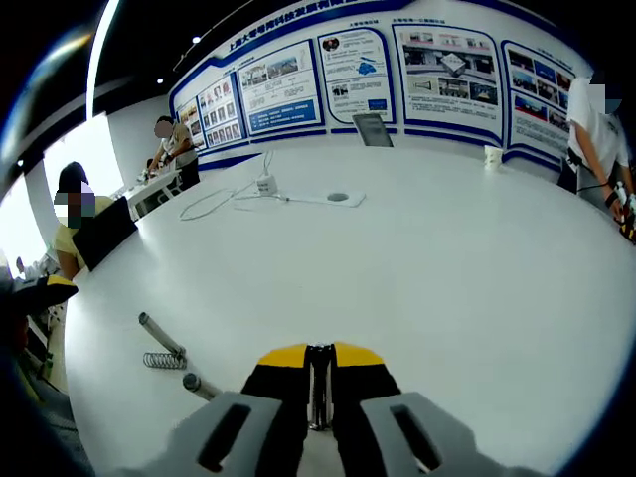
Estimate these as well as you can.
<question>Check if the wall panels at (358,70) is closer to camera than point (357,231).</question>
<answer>no</answer>
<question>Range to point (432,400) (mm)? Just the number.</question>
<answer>99</answer>
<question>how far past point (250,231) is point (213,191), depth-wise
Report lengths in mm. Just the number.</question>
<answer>260</answer>
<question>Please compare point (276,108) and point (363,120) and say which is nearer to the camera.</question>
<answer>point (363,120)</answer>
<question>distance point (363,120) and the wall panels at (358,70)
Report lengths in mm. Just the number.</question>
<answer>1010</answer>
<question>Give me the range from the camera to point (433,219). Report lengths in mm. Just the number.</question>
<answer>288</answer>
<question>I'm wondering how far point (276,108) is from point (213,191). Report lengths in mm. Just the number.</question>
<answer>2127</answer>
